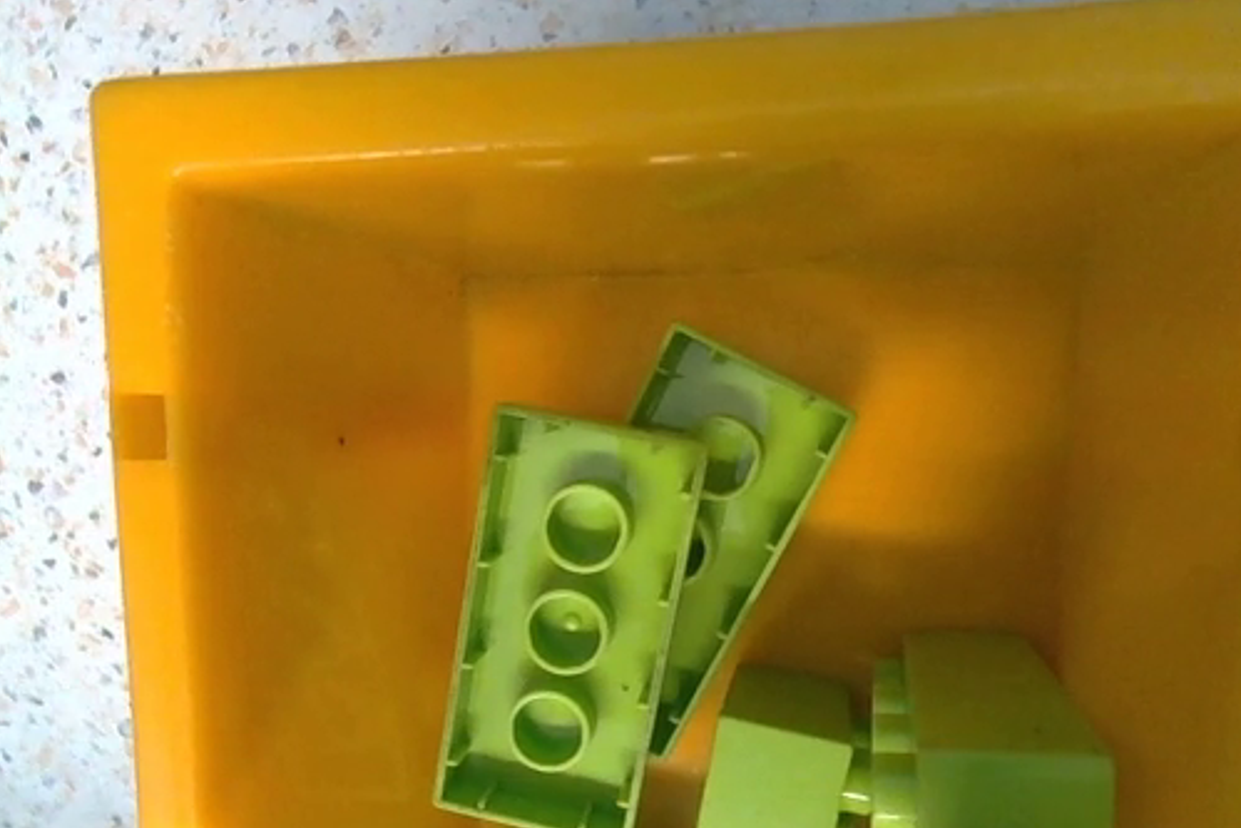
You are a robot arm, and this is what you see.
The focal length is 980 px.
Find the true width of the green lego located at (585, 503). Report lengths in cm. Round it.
3 cm
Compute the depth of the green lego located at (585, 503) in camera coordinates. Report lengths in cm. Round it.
14 cm
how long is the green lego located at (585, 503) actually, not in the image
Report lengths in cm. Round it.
6 cm
